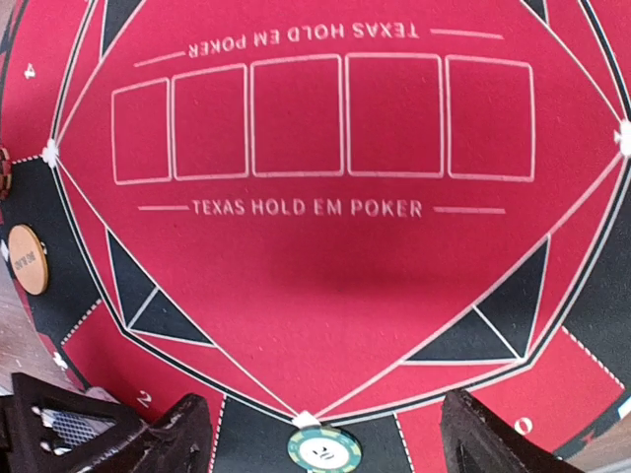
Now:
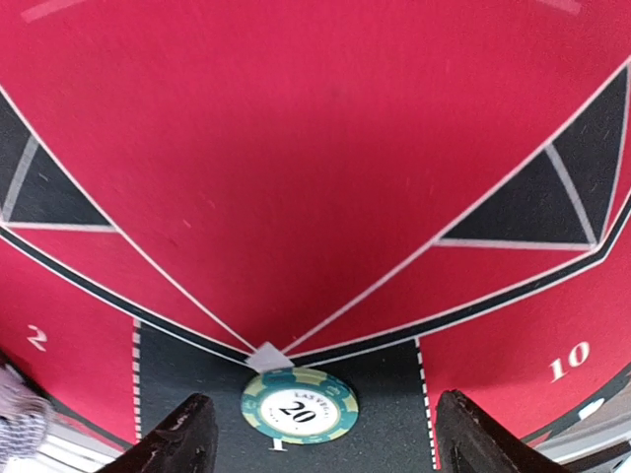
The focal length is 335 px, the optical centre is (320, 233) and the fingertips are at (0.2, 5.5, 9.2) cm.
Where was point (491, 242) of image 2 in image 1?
[438, 362]
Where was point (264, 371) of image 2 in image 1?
[303, 428]
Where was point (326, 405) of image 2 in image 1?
[341, 450]
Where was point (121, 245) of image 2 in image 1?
[219, 355]
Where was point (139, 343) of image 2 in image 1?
[224, 408]
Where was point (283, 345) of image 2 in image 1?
[315, 412]
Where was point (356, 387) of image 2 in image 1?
[360, 440]
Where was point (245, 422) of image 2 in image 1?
[290, 458]
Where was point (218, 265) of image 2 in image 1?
[277, 369]
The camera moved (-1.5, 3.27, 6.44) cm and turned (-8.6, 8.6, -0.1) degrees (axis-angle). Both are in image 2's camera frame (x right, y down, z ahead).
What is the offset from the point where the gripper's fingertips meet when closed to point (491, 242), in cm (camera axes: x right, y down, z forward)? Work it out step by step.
Same point in image 1: (438, 362)
Lens distortion: noticeable, but triangulation still works here
Corrected for the turn = (438, 362) rotated by (8.6, -8.6, 0.1) degrees = (380, 303)
Parallax in x = 380 − 491 = -111 px
Pixels from centre = 380 − 320 = 60 px
Depth = (focal length × move right − pixels from centre × move ahead) / parallax = (335 × (-1.5) − 60 × 6.44) / (-111) = (-502.5 − 386.4) / (-111) = -888.9 / (-111) = 8.0 cm
Right of the camera ≈ 4.5 cm
Down from the camera ≈ 0.2 cm
Offset = (right, down, depth) − fingertips = (4.5, 0.2, 8.0) − (0.2, 5.5, 9.2) = (4.3, -5.3, -1.2) cm
Is that point where the fingertips would close? no
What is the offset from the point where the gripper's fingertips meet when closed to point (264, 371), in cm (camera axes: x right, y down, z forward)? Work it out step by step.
Same point in image 1: (303, 428)
Lens distortion: too large to triangulate
Depth by eye ≈ 9.9 cm
Right of the camera ≈ -1.8 cm
Down from the camera ≈ 4.4 cm
Offset = (right, down, depth) − fingertips = (-1.8, 4.4, 9.9) − (0.2, 5.5, 9.2) = (-2.0, -1.1, 0.7) cm
Is that point where the fingertips would close? maybe
